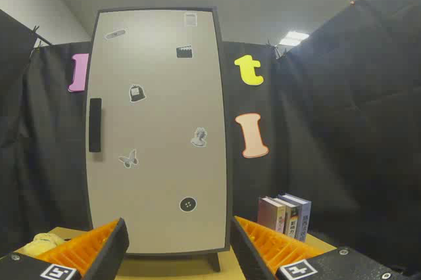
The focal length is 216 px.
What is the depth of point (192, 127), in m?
0.519
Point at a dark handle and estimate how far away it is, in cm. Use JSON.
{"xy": [94, 125], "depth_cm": 49.5}
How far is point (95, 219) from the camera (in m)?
0.469
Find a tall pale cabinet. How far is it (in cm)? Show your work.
Pixel: (158, 131)
Endpoints: (86, 140), (226, 138)
Size in the image = √((226 - 86)² + (140 - 138)²) = 140 px
Real size ≈ 34.2 cm
Depth = focal length × real size / size in the image = 216 × 34.2 / 140 = 52.8 cm
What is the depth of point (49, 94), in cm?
126.8
